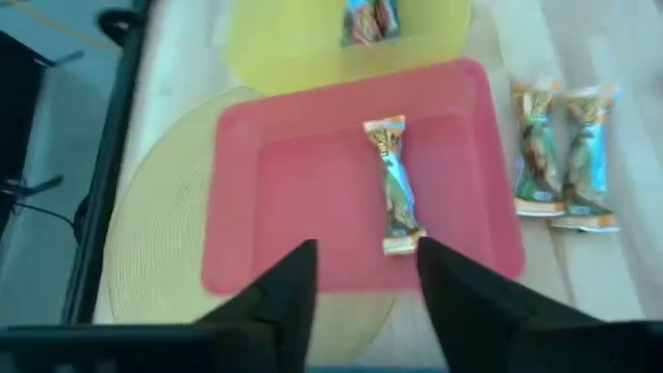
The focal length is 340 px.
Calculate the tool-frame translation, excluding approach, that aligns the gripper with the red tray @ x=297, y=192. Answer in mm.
Left by 50 millimeters; down by 69 millimeters
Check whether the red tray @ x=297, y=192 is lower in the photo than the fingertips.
No
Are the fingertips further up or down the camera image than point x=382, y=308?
Up
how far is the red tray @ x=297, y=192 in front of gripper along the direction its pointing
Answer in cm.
Approx. 23.9 centimeters
